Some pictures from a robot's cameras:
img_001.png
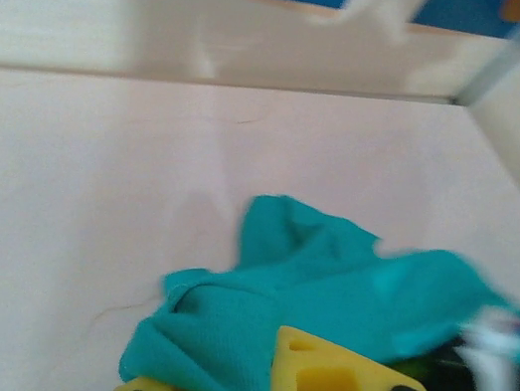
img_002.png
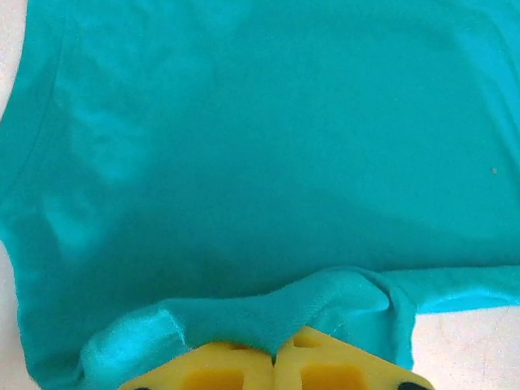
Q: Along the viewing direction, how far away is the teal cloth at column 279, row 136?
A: 9.9 in
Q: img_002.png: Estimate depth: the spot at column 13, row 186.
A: 7.1 in
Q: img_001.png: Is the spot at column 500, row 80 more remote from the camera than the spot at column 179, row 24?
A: Yes
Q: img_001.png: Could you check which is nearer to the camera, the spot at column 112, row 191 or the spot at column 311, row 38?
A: The spot at column 112, row 191
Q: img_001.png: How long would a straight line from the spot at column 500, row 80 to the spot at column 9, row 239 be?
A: 32.7 in
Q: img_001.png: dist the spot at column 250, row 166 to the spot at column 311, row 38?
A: 8.3 in
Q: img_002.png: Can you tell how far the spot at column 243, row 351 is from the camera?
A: 3.0 in
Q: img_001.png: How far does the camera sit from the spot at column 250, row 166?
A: 19.2 in
